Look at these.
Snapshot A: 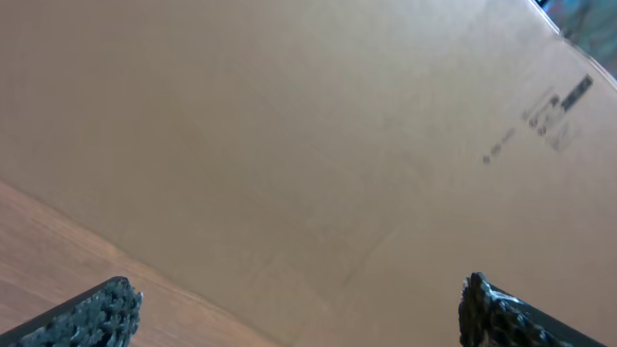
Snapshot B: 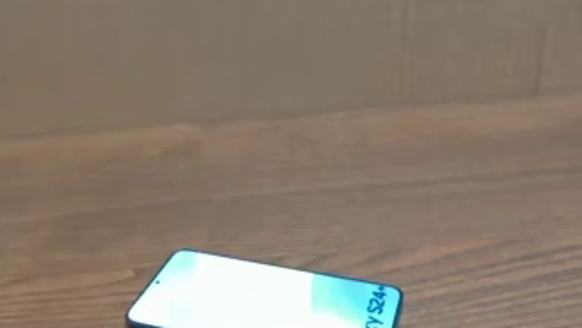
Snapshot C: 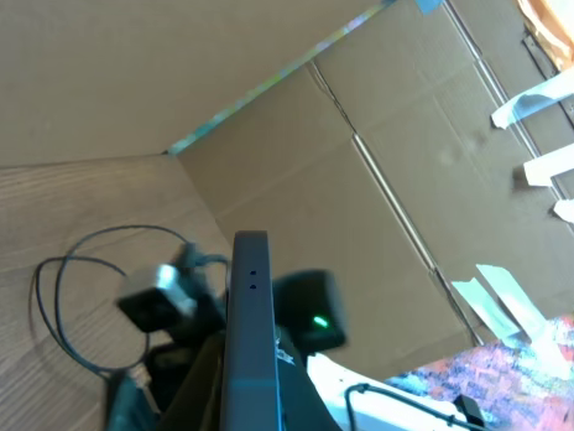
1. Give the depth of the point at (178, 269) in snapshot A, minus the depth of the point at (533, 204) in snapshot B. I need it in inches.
6.6
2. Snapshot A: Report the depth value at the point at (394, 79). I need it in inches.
22.8
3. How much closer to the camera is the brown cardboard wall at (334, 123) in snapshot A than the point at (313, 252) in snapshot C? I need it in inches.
18.9
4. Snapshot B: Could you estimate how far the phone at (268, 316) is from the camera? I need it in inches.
13.3
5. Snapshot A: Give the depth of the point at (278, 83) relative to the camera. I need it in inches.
22.0
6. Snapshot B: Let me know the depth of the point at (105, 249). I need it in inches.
16.7
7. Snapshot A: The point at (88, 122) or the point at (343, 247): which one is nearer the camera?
point at (88, 122)
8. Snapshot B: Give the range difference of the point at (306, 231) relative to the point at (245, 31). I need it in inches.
-6.1
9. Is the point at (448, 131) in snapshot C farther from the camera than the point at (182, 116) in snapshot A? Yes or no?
yes
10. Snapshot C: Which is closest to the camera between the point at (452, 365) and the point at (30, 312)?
point at (30, 312)
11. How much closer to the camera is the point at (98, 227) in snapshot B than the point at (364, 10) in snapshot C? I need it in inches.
17.6
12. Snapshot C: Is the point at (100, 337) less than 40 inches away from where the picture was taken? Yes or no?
yes
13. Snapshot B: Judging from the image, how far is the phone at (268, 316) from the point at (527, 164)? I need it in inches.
11.2
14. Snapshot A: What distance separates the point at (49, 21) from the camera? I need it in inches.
19.7
